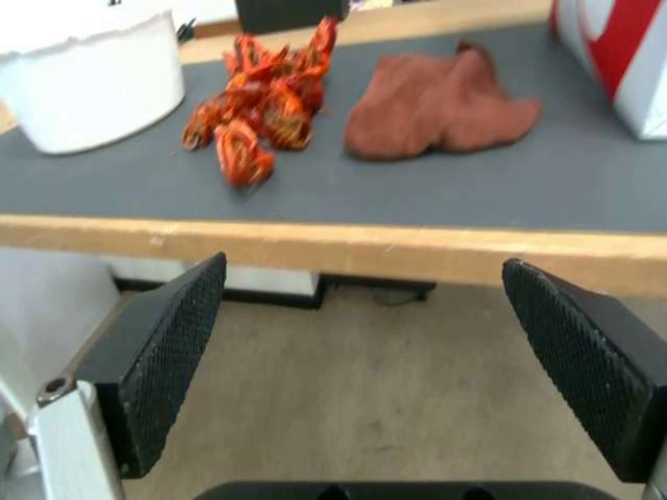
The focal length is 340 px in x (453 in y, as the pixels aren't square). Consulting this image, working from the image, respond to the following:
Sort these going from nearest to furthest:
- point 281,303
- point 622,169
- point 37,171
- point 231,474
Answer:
point 622,169 < point 37,171 < point 231,474 < point 281,303

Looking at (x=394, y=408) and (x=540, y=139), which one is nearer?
(x=540, y=139)

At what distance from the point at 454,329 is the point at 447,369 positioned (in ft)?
0.412

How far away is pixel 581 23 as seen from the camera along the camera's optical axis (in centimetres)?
32.2

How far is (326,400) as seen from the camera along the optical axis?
101.7cm

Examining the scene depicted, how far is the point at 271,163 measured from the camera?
285 millimetres

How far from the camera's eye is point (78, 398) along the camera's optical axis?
0.068 meters

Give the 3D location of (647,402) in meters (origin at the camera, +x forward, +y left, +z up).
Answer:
(0.069, -0.064, -0.023)

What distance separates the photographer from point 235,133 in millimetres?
291

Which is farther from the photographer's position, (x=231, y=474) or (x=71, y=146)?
(x=231, y=474)

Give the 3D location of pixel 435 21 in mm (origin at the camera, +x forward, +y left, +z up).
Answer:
(588, -176, 302)

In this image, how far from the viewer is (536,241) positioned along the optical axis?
0.645ft

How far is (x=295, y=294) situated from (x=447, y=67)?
0.962 meters

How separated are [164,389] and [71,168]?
0.397m

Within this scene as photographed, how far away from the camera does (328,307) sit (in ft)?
4.117

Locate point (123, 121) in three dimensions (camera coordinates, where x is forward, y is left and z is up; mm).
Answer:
(396, 250, 115)

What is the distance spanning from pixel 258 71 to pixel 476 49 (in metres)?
0.238

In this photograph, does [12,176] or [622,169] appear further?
[12,176]

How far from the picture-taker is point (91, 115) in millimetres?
379

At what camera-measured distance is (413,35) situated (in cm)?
55.7

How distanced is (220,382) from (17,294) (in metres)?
0.679

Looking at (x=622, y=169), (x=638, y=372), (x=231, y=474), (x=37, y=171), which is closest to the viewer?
(x=638, y=372)

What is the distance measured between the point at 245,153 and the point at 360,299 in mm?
1006
